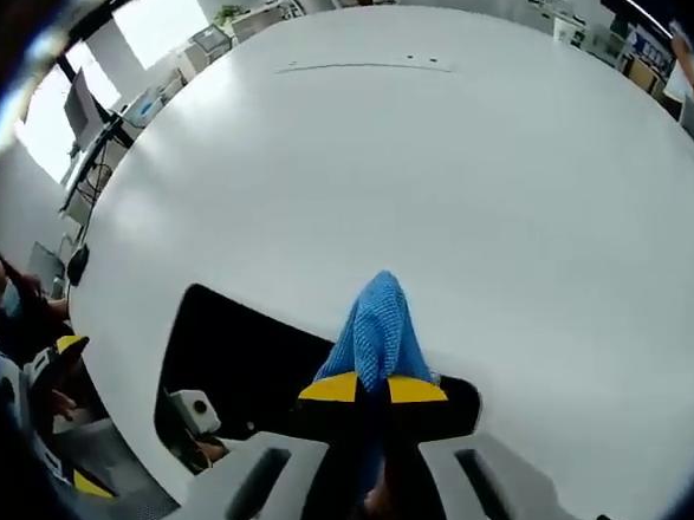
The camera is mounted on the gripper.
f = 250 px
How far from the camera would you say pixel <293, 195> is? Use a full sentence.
From where the picture was taken, pixel <293, 195> is about 19.0 centimetres away.

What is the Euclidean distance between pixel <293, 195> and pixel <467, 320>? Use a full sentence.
Taking depth into account, pixel <293, 195> and pixel <467, 320> are 15.4 centimetres apart.

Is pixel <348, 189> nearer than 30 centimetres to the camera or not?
Yes

